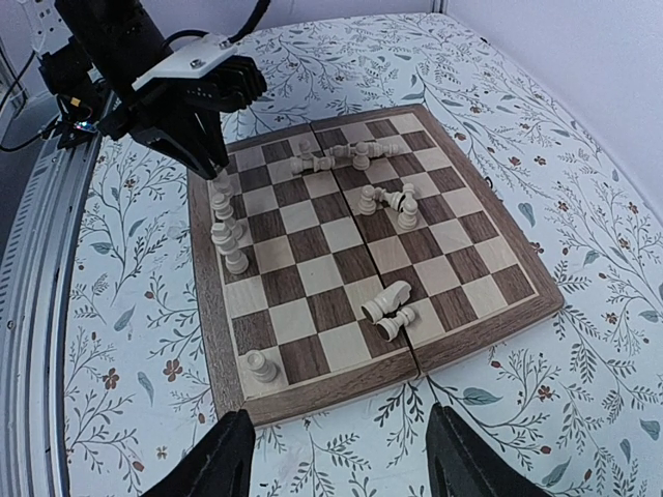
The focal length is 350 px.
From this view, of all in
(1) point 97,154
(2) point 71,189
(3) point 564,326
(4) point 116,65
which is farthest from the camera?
(1) point 97,154

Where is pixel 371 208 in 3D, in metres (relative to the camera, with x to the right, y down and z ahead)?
(0.033, -0.032, 0.302)

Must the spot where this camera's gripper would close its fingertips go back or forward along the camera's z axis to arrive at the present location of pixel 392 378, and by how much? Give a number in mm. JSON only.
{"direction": "forward", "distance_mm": 133}

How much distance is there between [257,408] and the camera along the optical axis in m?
0.218

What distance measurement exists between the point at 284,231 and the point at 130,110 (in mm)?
159

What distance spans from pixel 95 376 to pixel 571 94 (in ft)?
2.387

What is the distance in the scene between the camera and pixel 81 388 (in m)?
0.242

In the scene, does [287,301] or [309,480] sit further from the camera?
[287,301]

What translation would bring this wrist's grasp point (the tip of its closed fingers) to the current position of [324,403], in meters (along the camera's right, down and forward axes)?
(-0.007, 0.052, 0.126)

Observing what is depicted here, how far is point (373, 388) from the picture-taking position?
0.736 ft

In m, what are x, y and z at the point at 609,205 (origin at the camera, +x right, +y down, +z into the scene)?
(0.340, -0.050, 0.340)

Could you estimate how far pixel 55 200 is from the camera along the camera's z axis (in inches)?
14.58

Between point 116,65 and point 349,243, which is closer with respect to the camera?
point 116,65

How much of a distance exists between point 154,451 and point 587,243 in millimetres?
451

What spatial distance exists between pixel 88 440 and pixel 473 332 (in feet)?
1.073

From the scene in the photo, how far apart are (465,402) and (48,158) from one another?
2.095ft

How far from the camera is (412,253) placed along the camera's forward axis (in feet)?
0.926

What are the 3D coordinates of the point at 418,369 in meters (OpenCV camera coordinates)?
(0.059, 0.086, 0.231)

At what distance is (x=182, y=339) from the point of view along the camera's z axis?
0.272m

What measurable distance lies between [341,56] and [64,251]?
0.496m

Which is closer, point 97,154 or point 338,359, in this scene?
point 338,359

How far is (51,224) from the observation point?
34.8 centimetres

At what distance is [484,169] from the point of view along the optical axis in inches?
14.60

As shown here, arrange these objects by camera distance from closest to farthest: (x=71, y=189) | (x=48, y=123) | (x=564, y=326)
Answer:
(x=564, y=326), (x=71, y=189), (x=48, y=123)

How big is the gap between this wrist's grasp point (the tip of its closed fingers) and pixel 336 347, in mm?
149

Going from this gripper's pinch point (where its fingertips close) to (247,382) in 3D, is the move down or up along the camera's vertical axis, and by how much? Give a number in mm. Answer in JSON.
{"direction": "down", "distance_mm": 42}

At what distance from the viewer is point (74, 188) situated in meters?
0.381
